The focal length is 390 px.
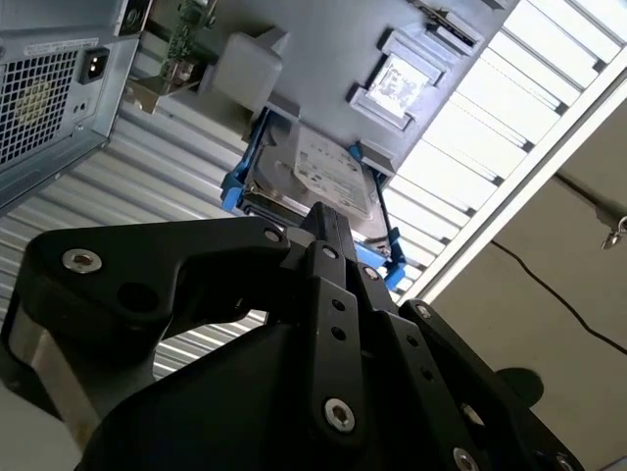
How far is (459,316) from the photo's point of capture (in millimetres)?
1560

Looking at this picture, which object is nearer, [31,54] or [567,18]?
[31,54]

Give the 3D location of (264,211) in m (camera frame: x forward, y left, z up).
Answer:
(0.217, 0.027, 0.013)

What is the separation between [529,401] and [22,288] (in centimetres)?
224.5

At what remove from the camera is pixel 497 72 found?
1.053ft

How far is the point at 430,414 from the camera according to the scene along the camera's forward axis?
0.070 meters

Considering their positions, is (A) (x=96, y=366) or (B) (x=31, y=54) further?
(B) (x=31, y=54)

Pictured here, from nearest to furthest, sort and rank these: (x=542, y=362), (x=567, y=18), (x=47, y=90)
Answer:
1. (x=47, y=90)
2. (x=567, y=18)
3. (x=542, y=362)

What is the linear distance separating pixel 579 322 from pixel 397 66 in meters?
1.715

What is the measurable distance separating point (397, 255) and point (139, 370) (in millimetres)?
189

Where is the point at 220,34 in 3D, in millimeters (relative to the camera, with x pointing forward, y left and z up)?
(301, 72, 156)

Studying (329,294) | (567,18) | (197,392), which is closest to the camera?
(197,392)

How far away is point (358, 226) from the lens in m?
0.235

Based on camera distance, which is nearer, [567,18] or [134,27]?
[134,27]

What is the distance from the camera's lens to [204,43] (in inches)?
11.94

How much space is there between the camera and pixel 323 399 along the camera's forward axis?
0.063 m

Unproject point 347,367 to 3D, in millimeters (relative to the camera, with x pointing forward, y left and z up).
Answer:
(73, -6, -25)

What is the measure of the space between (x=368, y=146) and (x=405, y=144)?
0.033 meters

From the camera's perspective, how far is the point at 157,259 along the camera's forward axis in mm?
80

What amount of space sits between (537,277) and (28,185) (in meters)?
1.600

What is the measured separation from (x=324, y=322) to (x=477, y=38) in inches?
11.08

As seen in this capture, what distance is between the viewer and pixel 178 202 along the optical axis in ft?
1.265

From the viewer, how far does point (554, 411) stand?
1.907 m
